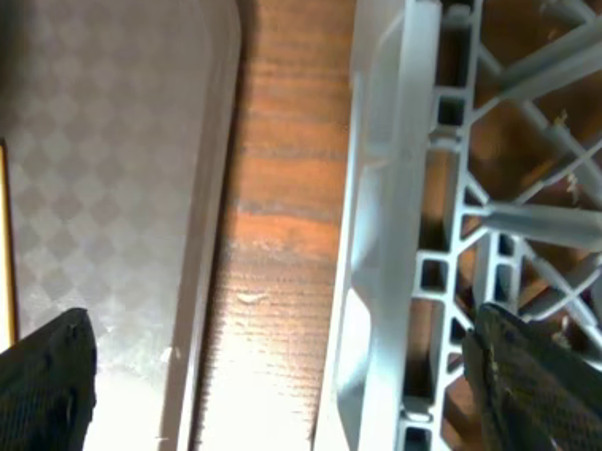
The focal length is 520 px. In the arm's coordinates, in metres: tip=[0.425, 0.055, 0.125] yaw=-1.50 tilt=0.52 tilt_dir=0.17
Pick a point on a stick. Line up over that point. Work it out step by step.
Stick: pixel (3, 291)
Spot straight below the gripper: (291, 270)
Error right in the picture ≈ -0.130 m
Error up in the picture ≈ -0.012 m
Picture right, in the arm's axes = (cos(yaw), sin(yaw)) = (cos(-1.50), sin(-1.50)) = (0.071, -0.997)
Picture up, in the arm's axes = (-sin(yaw), cos(yaw)) = (0.997, 0.071)
Move = error right × picture right + error up × picture up = -0.130 × (0.071, -0.997) + (-0.012) × (0.997, 0.071) = (-0.021, 0.129) m
Goal = tip + move = (0.425, 0.055) + (-0.021, 0.129) = (0.404, 0.184) m
Length of the move = √((-0.021)² + 0.129²) = 0.131 m
Lined up already (within 0.02 m)? 0.131 ≥ 0.02, so no
